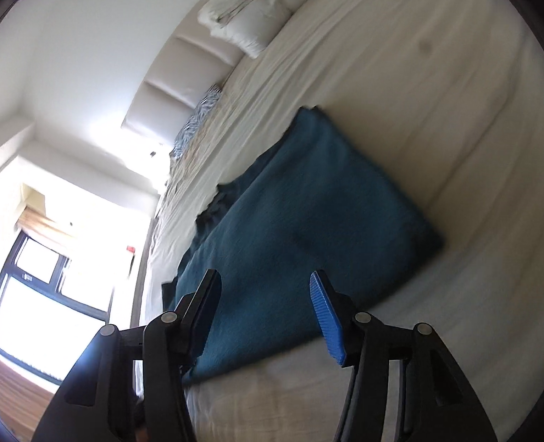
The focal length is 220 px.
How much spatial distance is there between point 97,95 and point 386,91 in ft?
7.443

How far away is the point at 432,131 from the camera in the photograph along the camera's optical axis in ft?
0.425

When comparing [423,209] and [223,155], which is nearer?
[423,209]

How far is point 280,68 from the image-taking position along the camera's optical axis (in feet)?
1.610

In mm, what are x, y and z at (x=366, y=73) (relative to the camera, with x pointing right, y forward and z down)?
(121, 216, -186)

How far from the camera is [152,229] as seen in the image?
1.876 m

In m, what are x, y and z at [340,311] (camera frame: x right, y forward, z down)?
(0.028, 0.082, 0.037)

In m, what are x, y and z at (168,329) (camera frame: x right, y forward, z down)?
(-0.037, 0.067, 0.040)

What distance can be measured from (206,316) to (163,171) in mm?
2284

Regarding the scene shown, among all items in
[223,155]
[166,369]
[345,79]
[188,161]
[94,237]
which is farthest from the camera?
[94,237]

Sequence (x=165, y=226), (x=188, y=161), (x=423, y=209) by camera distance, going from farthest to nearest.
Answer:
(x=188, y=161), (x=165, y=226), (x=423, y=209)

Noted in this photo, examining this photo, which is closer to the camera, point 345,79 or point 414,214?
point 414,214

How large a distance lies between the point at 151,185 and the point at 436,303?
8.161ft

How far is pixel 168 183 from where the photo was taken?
132.7 centimetres

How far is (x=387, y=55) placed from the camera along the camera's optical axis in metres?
0.192

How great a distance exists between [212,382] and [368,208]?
0.267m

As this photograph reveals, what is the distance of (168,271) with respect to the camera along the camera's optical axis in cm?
54.3

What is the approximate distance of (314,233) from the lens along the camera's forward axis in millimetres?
191

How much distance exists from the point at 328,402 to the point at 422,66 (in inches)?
12.37

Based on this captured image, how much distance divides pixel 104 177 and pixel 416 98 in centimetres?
253.1

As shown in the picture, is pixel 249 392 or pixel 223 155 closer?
pixel 249 392

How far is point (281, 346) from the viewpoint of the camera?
0.170 meters

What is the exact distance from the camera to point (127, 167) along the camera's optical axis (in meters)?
1.895
